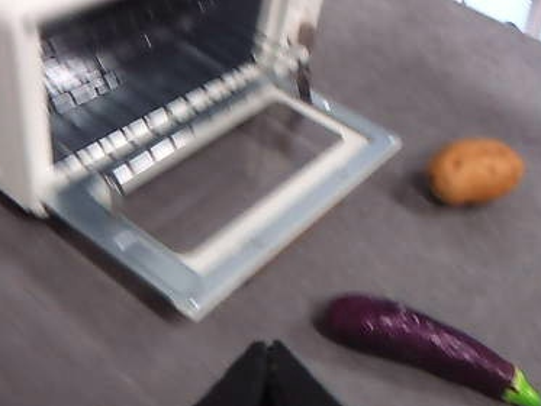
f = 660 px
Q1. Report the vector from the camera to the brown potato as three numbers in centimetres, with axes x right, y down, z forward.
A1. (19.4, -5.6, 60.6)

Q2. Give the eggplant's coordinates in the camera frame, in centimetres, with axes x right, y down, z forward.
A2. (12.0, 8.2, 48.4)

